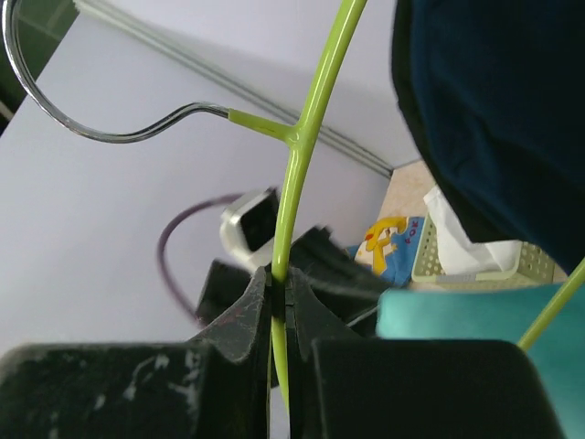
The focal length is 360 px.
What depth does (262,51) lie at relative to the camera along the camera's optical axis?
841 millimetres

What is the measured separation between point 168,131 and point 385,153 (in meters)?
0.619

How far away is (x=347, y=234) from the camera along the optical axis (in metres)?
1.071

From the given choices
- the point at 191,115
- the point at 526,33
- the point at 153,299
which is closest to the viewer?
the point at 526,33

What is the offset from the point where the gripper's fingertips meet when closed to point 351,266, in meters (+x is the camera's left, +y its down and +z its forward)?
(-0.050, 0.015, 0.134)

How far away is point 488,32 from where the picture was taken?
8.52 inches

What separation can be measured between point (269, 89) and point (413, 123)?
75.3 centimetres

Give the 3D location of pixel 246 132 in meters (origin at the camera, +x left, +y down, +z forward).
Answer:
(0.128, -0.252, 0.997)

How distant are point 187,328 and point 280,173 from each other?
0.482 meters

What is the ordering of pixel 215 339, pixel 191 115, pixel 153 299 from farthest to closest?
1. pixel 191 115
2. pixel 153 299
3. pixel 215 339

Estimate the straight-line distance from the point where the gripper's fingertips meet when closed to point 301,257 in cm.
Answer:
14.5

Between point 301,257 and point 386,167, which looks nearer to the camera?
point 301,257

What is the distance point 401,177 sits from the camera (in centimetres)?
103.0

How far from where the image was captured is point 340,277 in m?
0.277

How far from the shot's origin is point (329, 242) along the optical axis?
0.302 metres

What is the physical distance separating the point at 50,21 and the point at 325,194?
2523 mm

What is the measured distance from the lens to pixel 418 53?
9.23 inches

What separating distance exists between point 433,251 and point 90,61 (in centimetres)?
91.8

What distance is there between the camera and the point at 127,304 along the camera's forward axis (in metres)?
0.848

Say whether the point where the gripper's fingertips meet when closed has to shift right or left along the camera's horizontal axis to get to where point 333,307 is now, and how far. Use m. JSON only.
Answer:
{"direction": "right", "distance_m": 0.035}

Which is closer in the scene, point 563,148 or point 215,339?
point 215,339

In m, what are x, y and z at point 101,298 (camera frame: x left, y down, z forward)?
(0.448, 0.178, 0.830)

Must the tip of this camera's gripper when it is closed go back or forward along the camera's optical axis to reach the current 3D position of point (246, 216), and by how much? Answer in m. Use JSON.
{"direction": "forward", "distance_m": 0.145}

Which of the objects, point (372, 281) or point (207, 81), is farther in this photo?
point (207, 81)

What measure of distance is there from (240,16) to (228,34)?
7.5cm

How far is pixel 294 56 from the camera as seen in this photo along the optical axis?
0.815 m

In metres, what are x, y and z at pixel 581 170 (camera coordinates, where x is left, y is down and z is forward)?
(-0.219, -0.039, 0.267)
